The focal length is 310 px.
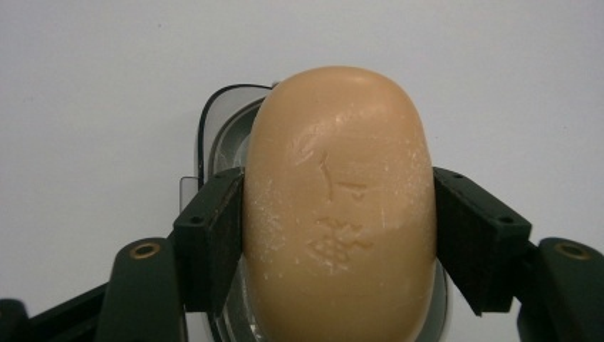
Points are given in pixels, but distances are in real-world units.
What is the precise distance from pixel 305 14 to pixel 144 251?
231 millimetres

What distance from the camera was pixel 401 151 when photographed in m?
0.083

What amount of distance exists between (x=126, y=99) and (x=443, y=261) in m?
0.208

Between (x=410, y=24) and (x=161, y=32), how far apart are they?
0.634 feet

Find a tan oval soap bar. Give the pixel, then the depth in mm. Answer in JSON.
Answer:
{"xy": [341, 207], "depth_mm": 77}

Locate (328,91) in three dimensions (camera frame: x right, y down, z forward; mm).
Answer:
(7, -22, 87)

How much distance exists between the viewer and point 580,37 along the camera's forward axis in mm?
244

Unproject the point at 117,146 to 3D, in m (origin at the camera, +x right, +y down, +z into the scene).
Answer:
(-0.112, -0.015, 0.186)

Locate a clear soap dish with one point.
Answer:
(225,140)

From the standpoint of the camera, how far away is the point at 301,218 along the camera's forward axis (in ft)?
0.254

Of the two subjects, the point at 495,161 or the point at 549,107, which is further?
the point at 549,107

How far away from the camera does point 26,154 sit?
182 millimetres

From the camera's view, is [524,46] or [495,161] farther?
[524,46]

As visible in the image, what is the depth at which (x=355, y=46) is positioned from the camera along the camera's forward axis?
0.759ft

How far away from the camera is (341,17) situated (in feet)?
0.807

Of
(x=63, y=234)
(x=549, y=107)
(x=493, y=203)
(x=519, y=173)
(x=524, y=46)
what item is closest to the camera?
(x=493, y=203)

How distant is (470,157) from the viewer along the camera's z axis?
190 millimetres

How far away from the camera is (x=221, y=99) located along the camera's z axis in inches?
5.22
